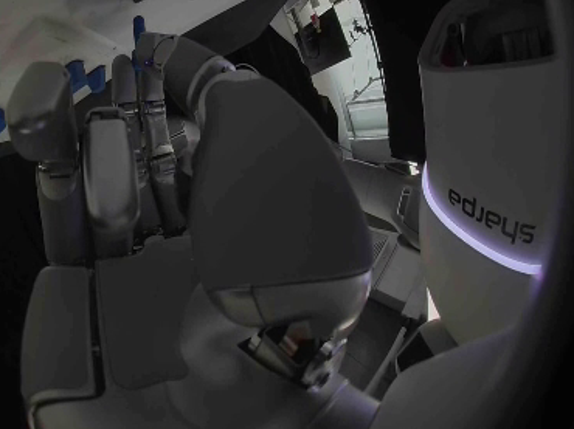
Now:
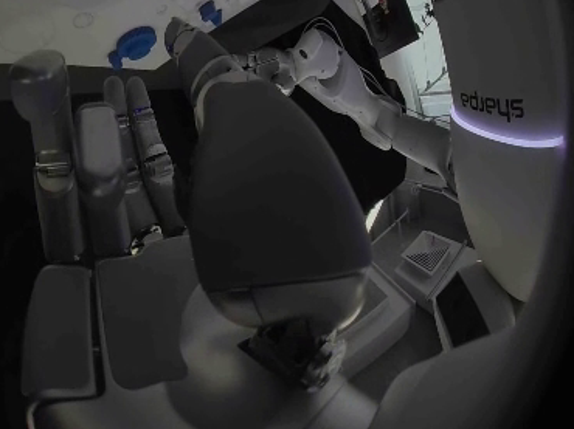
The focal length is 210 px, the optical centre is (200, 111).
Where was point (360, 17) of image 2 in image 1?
[292, 36]
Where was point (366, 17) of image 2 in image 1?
[298, 36]
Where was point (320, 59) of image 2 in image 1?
hidden
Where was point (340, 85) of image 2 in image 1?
hidden
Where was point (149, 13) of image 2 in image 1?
out of view
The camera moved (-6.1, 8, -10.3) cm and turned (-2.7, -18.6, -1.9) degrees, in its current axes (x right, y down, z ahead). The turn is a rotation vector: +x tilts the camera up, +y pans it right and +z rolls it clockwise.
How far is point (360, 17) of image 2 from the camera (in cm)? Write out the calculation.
In image 1: (292, 36)
Lens distortion: too large to triangulate
Depth by eye ≈ 130.4 cm
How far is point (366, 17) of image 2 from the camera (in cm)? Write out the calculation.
In image 1: (298, 36)
Lens distortion: too large to triangulate
Depth by eye ≈ 132.2 cm
